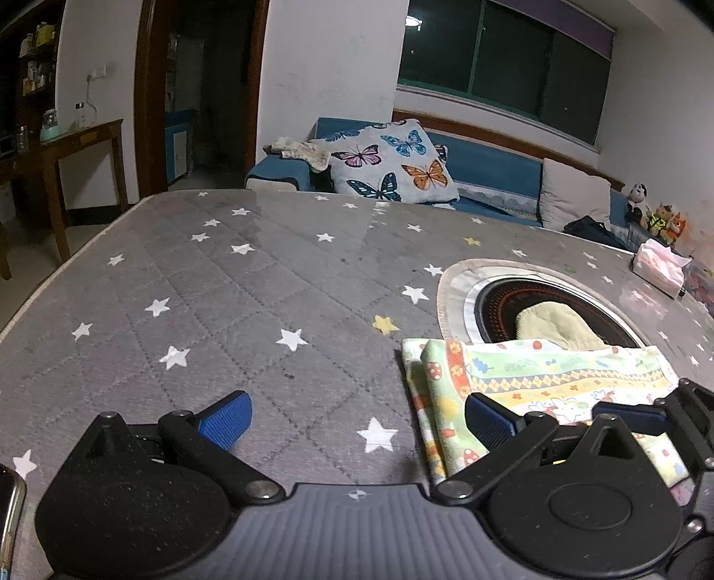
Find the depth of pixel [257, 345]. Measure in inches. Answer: 9 in
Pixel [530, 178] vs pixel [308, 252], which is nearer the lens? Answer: pixel [308, 252]
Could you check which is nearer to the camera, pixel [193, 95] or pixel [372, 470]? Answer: pixel [372, 470]
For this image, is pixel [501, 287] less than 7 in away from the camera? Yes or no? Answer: no
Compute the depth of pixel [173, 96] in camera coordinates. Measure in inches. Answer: 109 in
